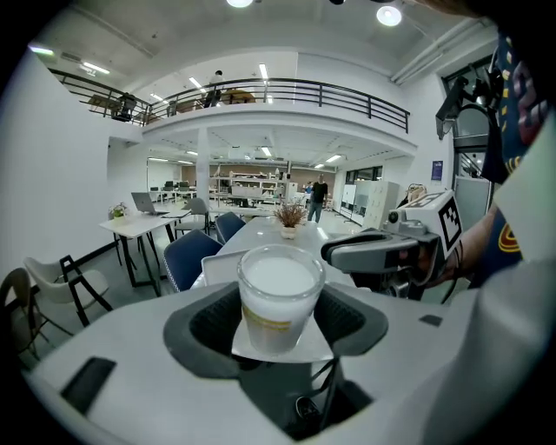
The depth of the point at [354, 116] is 2.18 m.
Along the camera's viewing axis, the point at [343, 197] is 5.48 m out.
From the camera's viewpoint, the farther of the point at [277, 108] and the point at [193, 169] is the point at [193, 169].
The z-distance from the camera to the point at [363, 241] is 0.18 m.
Comparing the point at [345, 208] and the point at [175, 226], the smaller distance from the camera belongs to the point at [175, 226].
